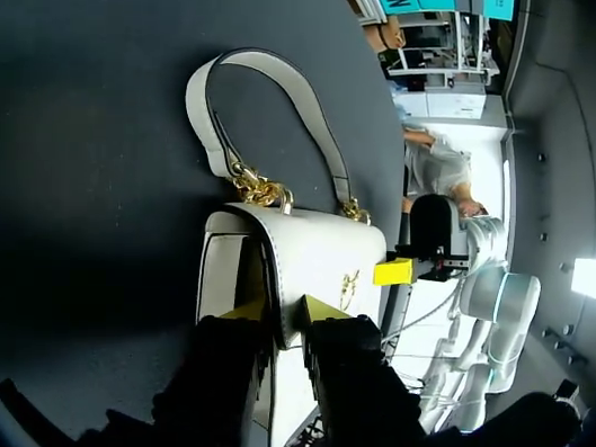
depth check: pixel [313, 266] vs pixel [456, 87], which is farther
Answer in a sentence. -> Of pixel [313, 266] and pixel [456, 87], the one with the larger depth is pixel [456, 87].
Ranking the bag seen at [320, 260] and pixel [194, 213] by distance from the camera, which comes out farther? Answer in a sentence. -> Seen from the camera, of the bag seen at [320, 260] and pixel [194, 213] the further one is the bag seen at [320, 260].
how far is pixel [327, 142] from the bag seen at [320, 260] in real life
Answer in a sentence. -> distance from the bag seen at [320, 260] to pixel [327, 142] is roughly 10.8 cm
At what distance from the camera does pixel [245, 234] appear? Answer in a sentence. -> The distance between the lens and pixel [245, 234] is 10.9 cm.
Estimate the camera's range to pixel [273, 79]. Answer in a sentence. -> From where the picture was taken, pixel [273, 79] is about 13.4 cm away.
